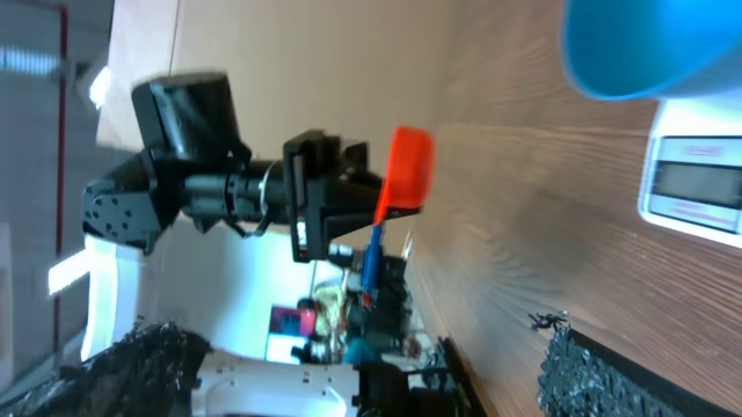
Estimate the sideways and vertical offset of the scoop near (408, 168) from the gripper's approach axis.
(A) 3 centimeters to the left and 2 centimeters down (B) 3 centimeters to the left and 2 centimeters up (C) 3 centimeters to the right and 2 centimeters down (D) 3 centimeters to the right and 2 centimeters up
(C)
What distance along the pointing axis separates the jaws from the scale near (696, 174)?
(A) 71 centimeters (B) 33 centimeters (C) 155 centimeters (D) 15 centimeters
(D)
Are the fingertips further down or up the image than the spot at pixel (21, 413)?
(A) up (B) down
(A)
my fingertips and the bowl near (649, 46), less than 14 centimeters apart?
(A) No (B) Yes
(A)
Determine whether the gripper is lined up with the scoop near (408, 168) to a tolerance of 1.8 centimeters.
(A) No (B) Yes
(A)
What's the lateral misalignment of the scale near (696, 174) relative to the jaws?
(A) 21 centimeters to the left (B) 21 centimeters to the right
(B)
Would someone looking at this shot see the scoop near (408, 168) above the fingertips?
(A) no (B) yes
(B)
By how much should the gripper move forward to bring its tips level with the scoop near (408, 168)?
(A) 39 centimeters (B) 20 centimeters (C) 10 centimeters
(B)
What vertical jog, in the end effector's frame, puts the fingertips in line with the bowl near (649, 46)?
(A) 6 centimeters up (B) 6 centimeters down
(A)
